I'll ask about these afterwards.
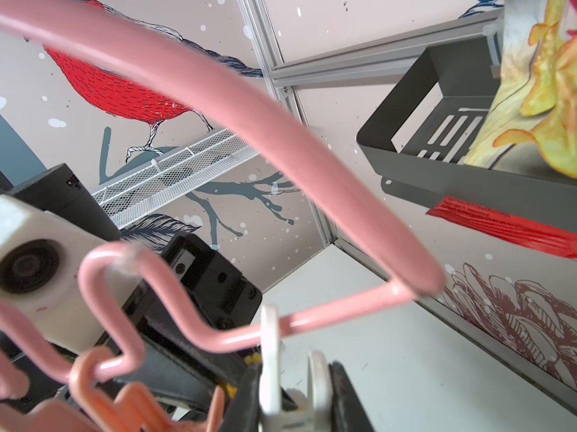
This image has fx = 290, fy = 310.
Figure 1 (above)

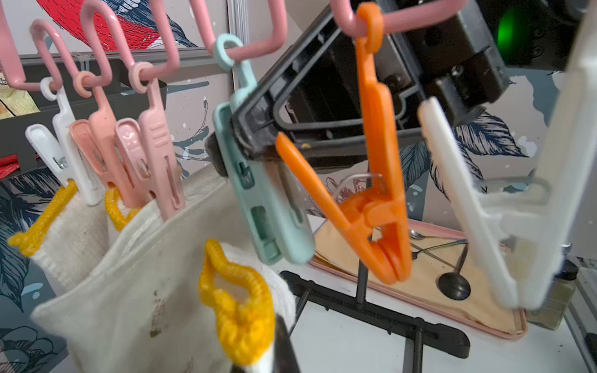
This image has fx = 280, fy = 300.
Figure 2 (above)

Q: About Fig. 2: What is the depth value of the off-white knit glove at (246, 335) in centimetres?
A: 7.3cm.
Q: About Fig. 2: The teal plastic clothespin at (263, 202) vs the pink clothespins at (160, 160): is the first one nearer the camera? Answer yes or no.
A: Yes.
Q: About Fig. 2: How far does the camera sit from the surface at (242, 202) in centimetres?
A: 9.9cm.
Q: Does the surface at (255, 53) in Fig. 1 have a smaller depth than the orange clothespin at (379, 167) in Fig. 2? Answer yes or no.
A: No.
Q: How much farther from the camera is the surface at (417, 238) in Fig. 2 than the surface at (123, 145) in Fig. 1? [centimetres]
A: 16.4cm.
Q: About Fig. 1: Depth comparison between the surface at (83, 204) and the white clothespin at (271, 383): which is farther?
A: The surface at (83, 204).
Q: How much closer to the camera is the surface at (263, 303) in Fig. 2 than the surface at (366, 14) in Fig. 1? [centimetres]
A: 30.9cm.
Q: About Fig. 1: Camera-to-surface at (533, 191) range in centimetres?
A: 14.7cm.
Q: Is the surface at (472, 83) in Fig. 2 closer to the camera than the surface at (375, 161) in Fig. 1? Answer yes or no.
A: Yes.
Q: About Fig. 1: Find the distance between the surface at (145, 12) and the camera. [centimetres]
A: 50.8cm.
